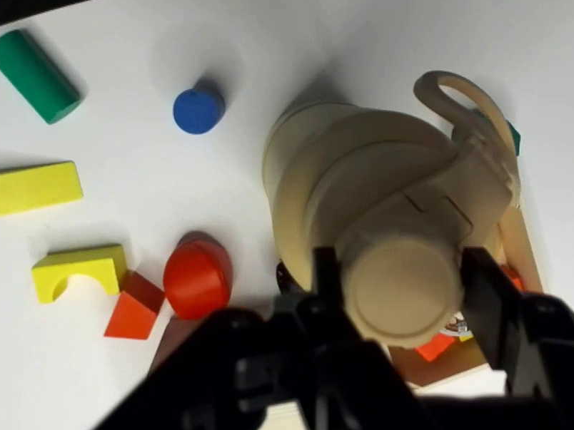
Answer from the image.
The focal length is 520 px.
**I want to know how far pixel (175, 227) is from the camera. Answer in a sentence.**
Pixel (175, 227) sits about 0.422 m away.

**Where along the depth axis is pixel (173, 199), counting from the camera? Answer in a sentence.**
I'd say 0.416 m.

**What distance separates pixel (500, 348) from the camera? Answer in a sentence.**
Pixel (500, 348) sits about 0.132 m away.

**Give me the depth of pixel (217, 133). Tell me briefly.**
About 0.404 m from the camera.

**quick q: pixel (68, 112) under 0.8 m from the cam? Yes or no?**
yes

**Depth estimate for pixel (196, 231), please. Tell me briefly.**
0.424 m from the camera.

